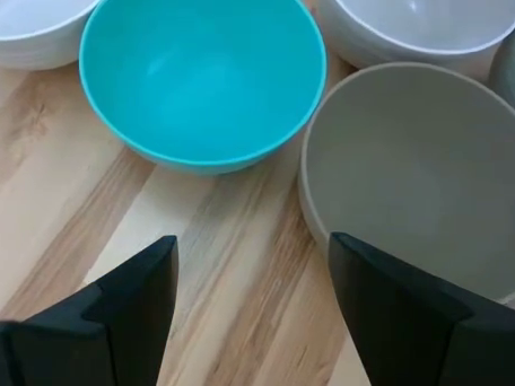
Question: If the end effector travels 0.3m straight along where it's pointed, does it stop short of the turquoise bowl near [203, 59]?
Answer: no

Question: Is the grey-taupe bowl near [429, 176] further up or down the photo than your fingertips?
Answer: up

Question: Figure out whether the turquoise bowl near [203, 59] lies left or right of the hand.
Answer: left

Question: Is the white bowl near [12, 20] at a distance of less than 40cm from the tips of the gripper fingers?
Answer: yes

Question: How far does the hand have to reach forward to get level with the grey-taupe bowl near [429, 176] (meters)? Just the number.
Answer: 0.150

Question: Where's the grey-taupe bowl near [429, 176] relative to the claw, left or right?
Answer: right

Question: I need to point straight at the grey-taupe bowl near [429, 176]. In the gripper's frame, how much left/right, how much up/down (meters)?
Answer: 0.140 right; 0.027 down

